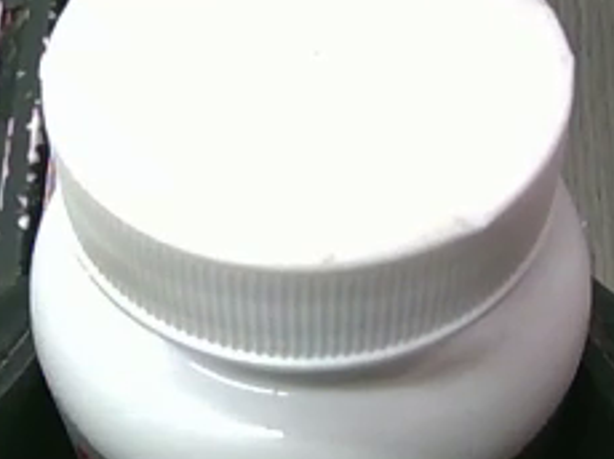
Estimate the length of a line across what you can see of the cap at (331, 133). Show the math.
Real size ≈ 3.7 cm
Opposite edges: (49, 133), (564, 133)
Size in pixels = 564 - 49 = 515 px
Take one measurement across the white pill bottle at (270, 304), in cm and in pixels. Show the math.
Real size ≈ 4.9 cm
Opposite edges: (33, 304), (588, 304)
Size in pixels = 588 - 33 = 555 px
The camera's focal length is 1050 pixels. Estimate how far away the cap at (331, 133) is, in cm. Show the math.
Distance = focal length · real size / size in pixels = 1050 · 3.7 / 515 = 7.5 cm
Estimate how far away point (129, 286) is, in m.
0.076
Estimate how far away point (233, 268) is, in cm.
6.9
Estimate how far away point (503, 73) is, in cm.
7.7
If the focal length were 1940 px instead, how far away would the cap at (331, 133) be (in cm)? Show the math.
Distance = focal length · real size / size in pixels = 1940 · 3.7 / 515 = 13.9 cm
